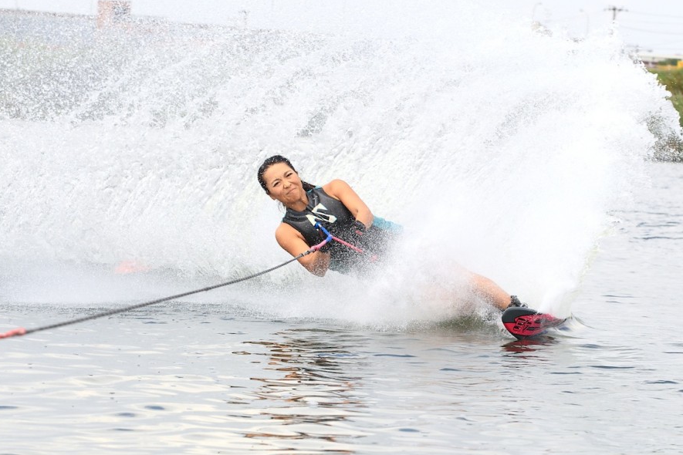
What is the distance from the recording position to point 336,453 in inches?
215

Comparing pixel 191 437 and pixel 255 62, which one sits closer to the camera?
pixel 191 437

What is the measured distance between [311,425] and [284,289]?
16.1 feet

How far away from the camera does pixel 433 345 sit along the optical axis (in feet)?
27.3

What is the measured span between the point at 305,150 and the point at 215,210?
1.14 metres

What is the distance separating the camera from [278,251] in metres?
11.6

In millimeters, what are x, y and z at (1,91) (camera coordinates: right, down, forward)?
(-13336, -5336, 48606)

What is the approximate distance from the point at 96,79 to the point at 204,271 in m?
35.4

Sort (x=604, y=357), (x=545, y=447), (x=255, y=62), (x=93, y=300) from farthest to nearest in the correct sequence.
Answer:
(x=255, y=62) → (x=93, y=300) → (x=604, y=357) → (x=545, y=447)

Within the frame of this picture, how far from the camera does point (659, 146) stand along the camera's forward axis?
54543 millimetres

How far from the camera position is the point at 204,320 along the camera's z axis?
30.0ft

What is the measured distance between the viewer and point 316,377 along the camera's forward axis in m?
7.06

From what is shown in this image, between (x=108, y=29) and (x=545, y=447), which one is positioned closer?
(x=545, y=447)

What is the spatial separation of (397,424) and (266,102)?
7.92m

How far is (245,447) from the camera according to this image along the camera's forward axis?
18.0 ft

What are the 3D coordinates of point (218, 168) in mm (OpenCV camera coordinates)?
(-1338, -640, 13375)

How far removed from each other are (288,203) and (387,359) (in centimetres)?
142

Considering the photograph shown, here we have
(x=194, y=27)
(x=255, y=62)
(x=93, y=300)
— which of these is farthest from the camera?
(x=194, y=27)

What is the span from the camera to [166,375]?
7011 mm

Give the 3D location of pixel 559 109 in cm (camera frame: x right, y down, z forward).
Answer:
(187, -102, 1050)

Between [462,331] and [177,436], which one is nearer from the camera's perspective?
[177,436]

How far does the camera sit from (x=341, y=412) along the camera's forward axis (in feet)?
20.4

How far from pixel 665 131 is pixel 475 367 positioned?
3.61m
